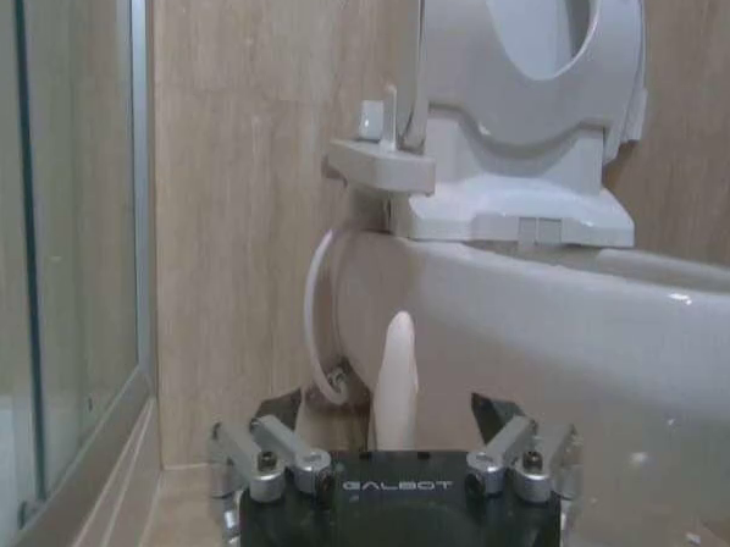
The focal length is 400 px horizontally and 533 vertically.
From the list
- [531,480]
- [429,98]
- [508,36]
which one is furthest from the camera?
[508,36]

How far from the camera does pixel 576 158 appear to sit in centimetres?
65.8

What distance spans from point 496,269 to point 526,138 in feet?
1.01

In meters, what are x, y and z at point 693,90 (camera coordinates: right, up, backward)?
(0.702, 0.293, -0.832)

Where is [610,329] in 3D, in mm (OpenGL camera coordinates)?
(200, -34, -317)

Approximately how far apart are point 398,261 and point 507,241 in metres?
0.18

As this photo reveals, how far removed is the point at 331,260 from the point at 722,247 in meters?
0.79

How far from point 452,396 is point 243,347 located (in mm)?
610

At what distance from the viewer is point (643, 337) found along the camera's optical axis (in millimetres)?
306

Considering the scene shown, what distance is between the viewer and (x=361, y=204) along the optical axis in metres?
0.68

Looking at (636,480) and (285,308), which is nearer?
(636,480)

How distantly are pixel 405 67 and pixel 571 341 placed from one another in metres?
0.38

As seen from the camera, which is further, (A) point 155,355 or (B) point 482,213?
(A) point 155,355

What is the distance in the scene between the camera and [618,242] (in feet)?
2.02

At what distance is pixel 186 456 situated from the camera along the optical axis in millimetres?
884

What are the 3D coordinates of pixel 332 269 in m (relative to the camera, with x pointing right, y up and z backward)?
(-0.064, 0.006, -0.763)

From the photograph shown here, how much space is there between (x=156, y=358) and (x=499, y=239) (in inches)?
28.10

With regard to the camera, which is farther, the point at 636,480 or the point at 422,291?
the point at 422,291

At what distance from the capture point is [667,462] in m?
0.30

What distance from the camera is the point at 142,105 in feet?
2.64

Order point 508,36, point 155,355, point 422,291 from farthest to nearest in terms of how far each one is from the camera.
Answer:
point 155,355 → point 508,36 → point 422,291

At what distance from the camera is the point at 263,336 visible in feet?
3.00

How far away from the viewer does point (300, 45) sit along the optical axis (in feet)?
2.85
